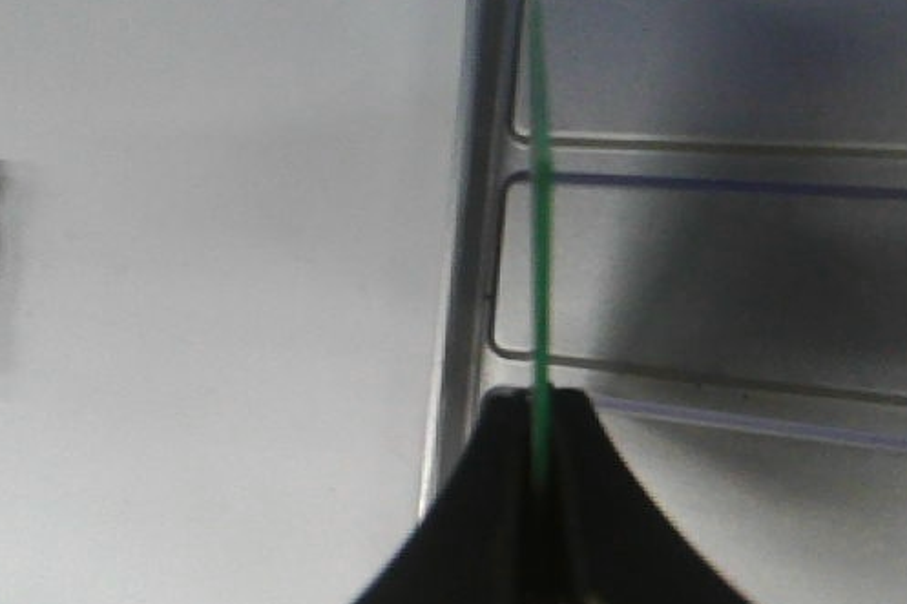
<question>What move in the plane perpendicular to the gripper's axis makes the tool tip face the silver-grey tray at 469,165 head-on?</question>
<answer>1.3 cm to the left; 1.5 cm up</answer>
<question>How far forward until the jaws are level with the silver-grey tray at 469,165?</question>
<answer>8.1 cm</answer>
